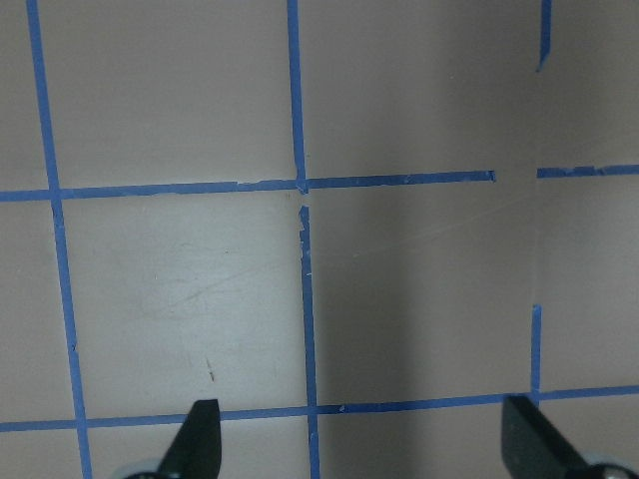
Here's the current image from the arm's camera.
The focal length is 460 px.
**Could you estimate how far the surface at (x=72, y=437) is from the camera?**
It's roughly 48.1cm from the lens.

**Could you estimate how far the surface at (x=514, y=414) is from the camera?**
It's roughly 13.5cm from the lens.

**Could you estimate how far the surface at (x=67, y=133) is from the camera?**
It's roughly 43.8cm from the lens.

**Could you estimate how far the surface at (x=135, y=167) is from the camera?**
It's roughly 44.5cm from the lens.

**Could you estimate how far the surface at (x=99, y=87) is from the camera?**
It's roughly 43.3cm from the lens.

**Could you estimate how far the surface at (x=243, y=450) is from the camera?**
It's roughly 49.1cm from the lens.

